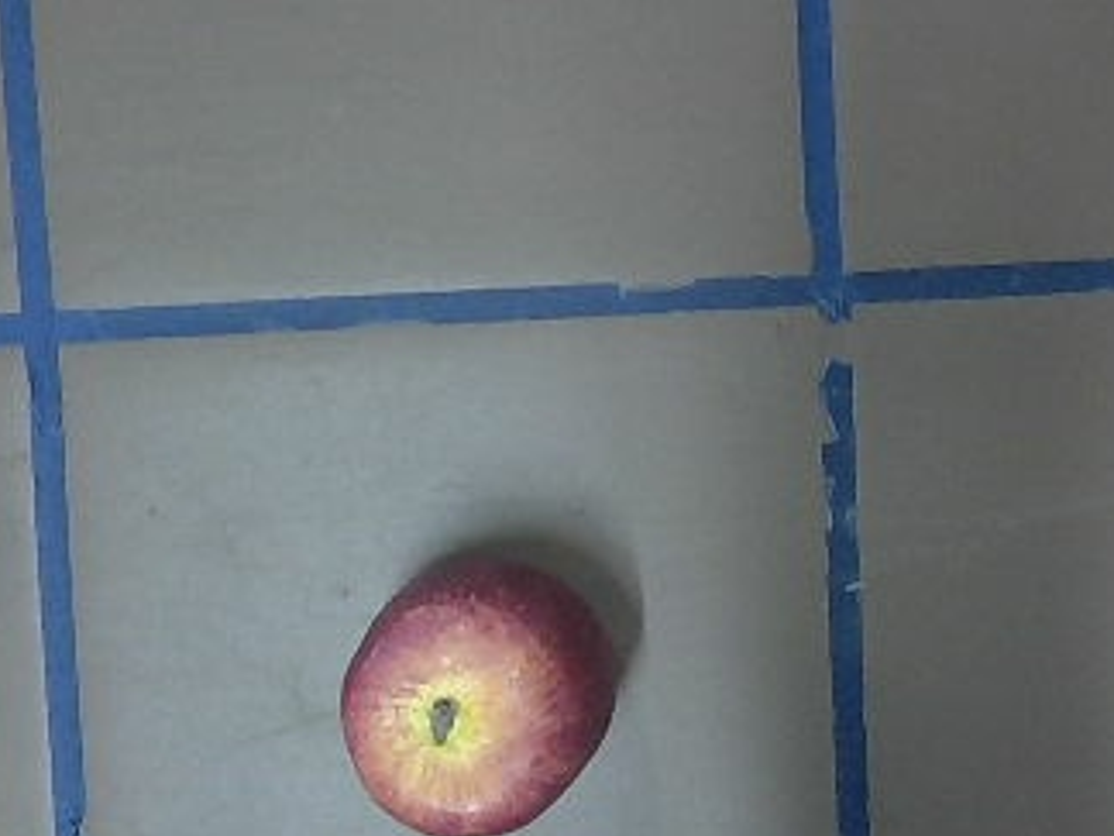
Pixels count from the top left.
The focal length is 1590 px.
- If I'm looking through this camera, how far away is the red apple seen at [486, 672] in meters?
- 0.43 meters.
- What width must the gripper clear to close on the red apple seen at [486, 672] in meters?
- About 0.08 meters.
